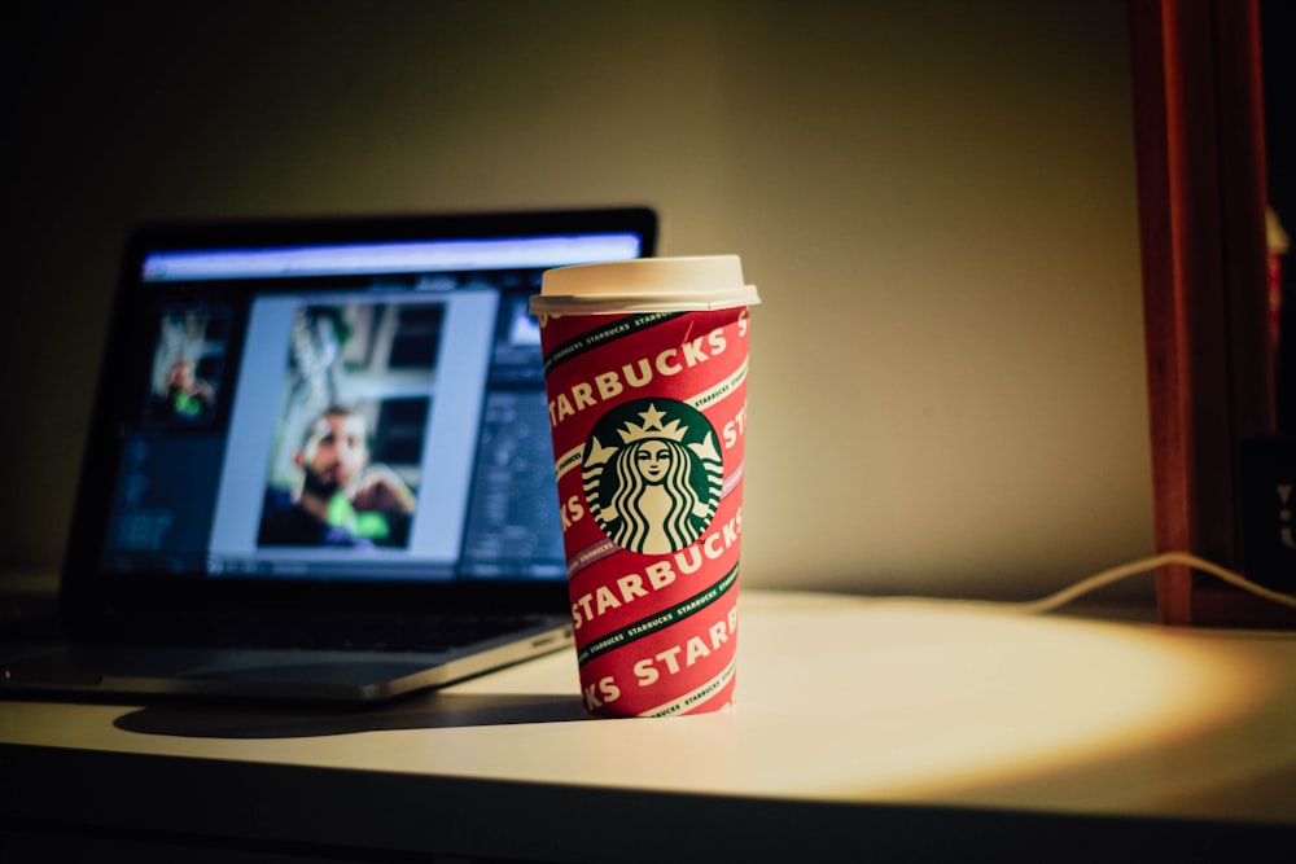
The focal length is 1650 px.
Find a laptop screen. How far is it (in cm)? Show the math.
Pixel: (338, 402)
Edges: (90, 460), (649, 250)
Size in pixels = √((649 − 90)² + (460 − 250)²) = 597 px
Physical size ≈ 33.0 cm
Distance from the camera = focal length × physical size / size in pixels = 1650 × 33.0 / 597 = 91.2 cm
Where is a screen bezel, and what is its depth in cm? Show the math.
Pixel: (117, 382)
Edges: (65, 590), (640, 206)
Size in pixels = √((640 − 65)² + (590 − 206)²) = 691 px
Physical size ≈ 38.5 cm
Distance from the camera = focal length × physical size / size in pixels = 1650 × 38.5 / 691 = 91.9 cm
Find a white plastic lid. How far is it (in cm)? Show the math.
Pixel: (646, 286)
Edges: (532, 297), (754, 286)
Size in pixels = √((754 − 532)² + (297 − 286)²) = 222 px
Physical size ≈ 8.8 cm
Distance from the camera = focal length × physical size / size in pixels = 1650 × 8.8 / 222 = 65.4 cm
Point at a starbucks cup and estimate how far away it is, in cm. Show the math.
Pixel: (651, 473)
Edges: (643, 259), (659, 714)
Size in pixels = √((659 − 643)² + (714 − 259)²) = 455 px
Physical size ≈ 18.0 cm
Distance from the camera = focal length × physical size / size in pixels = 1650 × 18.0 / 455 = 65.3 cm
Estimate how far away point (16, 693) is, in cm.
71.2
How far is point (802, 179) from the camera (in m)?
0.987
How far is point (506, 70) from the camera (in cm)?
104.7
